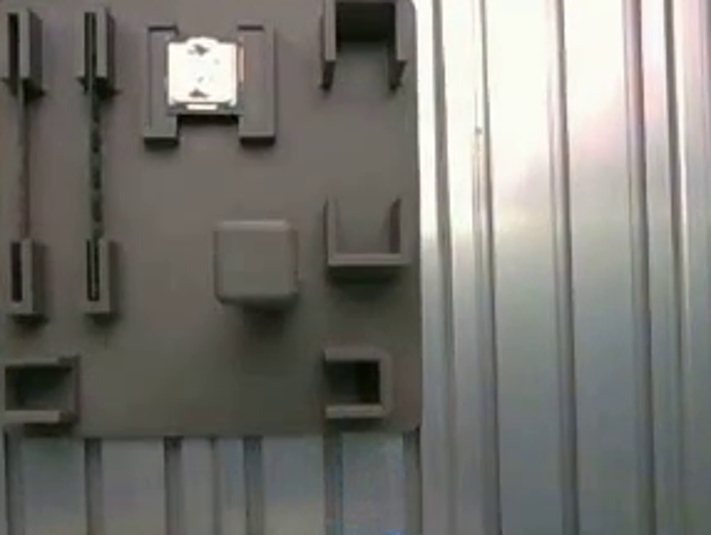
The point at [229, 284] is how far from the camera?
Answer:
0.347 meters
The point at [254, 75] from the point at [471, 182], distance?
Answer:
0.120 meters
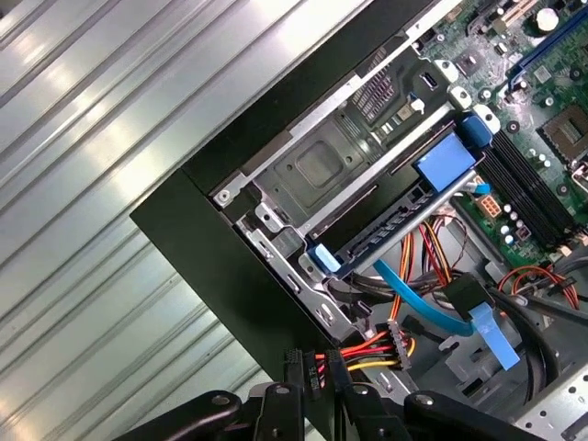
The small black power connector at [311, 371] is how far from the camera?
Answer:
0.168 meters
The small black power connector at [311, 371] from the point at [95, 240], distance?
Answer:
0.283 meters
